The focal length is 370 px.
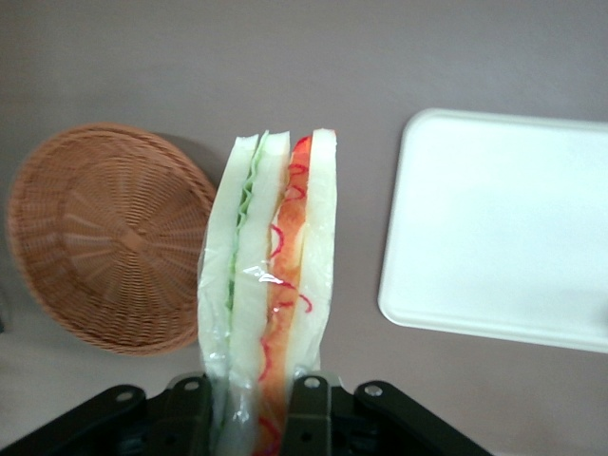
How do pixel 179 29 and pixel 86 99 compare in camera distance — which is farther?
pixel 86 99

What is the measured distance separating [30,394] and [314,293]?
27.25 inches

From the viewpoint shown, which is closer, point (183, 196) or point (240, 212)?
point (240, 212)

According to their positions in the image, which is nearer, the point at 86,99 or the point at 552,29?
the point at 552,29

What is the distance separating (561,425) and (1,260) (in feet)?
2.70

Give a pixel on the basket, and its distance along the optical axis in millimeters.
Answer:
(104, 234), 492 millimeters

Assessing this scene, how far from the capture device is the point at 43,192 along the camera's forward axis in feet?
1.51

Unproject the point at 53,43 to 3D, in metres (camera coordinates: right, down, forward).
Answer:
(-0.309, -0.232, 0.448)

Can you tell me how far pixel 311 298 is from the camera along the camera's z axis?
0.432 feet

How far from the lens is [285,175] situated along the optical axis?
0.521 ft

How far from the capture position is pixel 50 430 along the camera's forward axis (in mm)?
93

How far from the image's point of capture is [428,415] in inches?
3.92

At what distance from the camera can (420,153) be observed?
0.43 meters

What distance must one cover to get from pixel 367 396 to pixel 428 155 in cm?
37.0

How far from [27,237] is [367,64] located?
47.2 cm

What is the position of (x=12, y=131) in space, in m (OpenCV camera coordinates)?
(-0.388, -0.134, 0.483)

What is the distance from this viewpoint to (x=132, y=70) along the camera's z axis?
44.5cm

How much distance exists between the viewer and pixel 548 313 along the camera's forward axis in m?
0.46

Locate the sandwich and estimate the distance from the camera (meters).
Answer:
(270, 284), 0.133 meters
